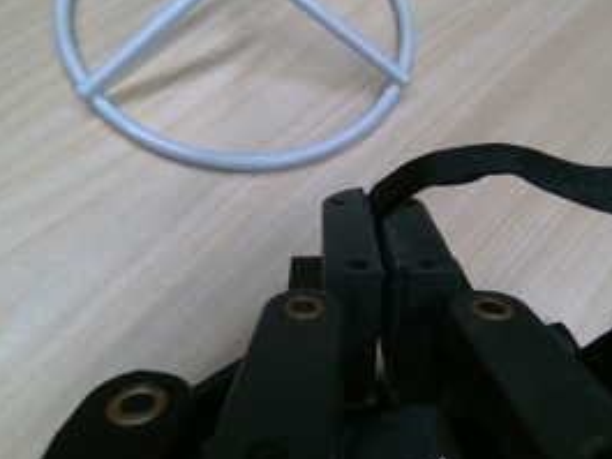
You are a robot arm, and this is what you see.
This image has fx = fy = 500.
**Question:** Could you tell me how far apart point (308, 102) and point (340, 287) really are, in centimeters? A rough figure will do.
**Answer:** 12cm

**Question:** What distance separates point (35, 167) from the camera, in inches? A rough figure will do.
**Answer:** 7in

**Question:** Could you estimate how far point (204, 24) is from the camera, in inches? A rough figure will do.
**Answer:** 8in

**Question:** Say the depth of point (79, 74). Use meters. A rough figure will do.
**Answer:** 0.18m

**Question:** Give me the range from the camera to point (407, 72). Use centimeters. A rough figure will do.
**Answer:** 20cm

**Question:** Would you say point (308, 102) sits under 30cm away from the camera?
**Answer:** Yes

